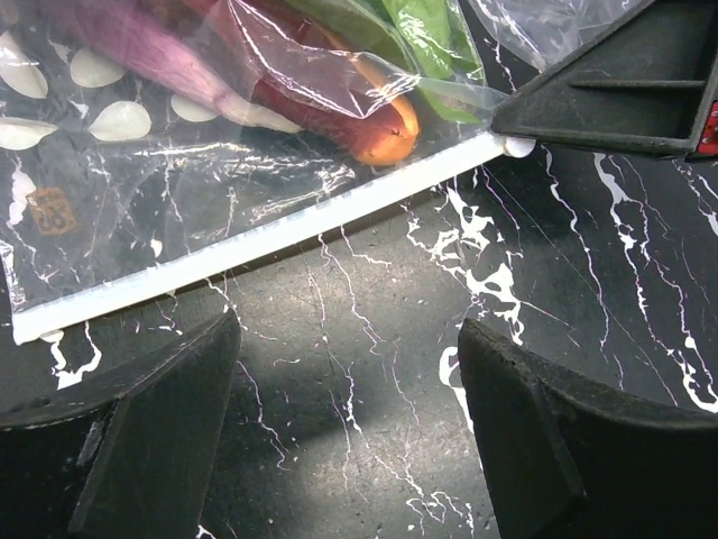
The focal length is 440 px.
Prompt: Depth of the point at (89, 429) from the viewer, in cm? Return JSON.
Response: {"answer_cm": 7}

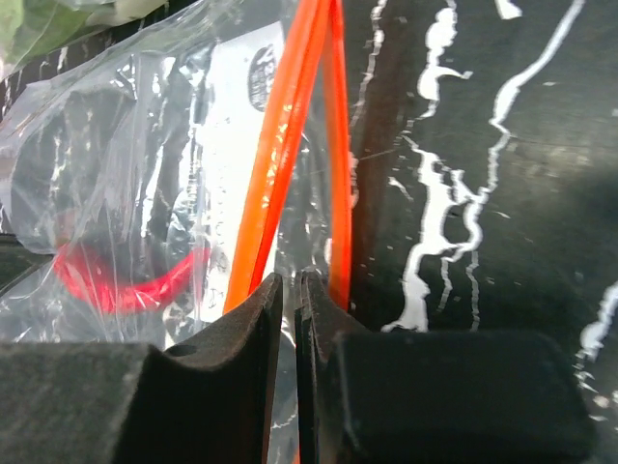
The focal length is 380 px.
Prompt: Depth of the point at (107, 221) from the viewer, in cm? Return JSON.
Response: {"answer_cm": 26}

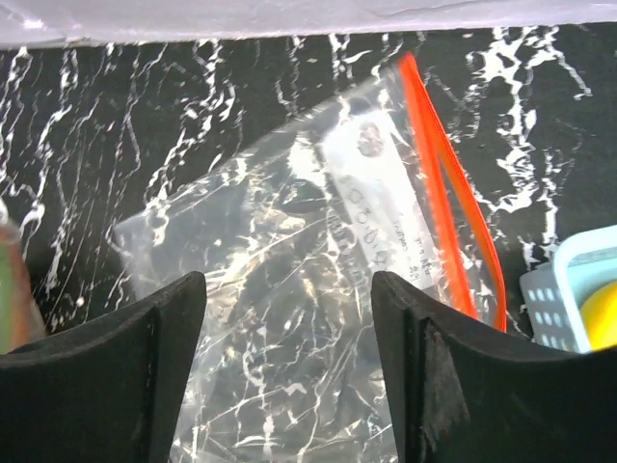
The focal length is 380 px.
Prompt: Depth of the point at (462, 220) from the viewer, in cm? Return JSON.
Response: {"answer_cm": 29}

